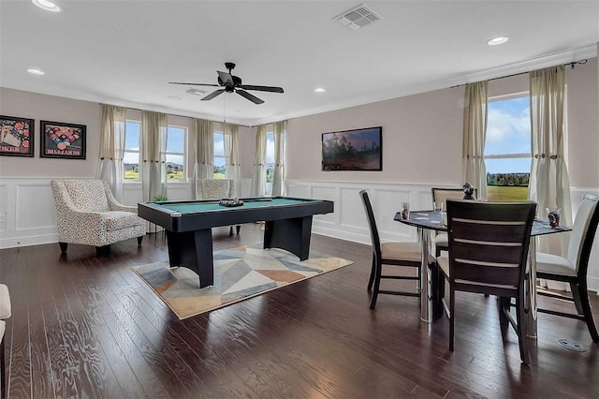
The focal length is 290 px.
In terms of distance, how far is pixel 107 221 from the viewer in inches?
164

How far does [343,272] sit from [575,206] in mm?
2682

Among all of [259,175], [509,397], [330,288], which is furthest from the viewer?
[259,175]

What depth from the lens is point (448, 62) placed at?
3.54m

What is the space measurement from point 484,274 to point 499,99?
3010mm

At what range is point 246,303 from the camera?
2.67 metres

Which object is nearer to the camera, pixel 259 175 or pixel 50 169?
pixel 50 169

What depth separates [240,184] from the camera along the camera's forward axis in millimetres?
7543

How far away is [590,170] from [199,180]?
593 cm

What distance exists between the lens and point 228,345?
6.58ft

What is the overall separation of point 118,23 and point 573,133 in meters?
4.85

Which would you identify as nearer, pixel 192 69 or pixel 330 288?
pixel 330 288

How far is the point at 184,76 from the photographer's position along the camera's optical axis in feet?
13.4

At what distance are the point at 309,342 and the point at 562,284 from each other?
314cm

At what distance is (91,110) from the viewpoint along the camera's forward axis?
17.1 ft

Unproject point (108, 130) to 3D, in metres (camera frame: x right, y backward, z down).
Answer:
(-3.53, -5.34, -1.27)

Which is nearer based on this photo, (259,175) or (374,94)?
(374,94)

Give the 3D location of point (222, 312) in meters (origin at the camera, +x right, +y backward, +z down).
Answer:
(-0.66, -2.50, 0.97)

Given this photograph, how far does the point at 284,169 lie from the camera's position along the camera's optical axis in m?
6.76

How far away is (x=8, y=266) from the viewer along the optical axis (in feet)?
11.8

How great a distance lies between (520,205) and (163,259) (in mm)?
3973

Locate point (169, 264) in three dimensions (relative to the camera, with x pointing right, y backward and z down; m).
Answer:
(-1.61, -3.60, 0.81)

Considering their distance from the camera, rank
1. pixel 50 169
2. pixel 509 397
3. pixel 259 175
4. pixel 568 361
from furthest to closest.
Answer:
pixel 259 175 → pixel 50 169 → pixel 568 361 → pixel 509 397
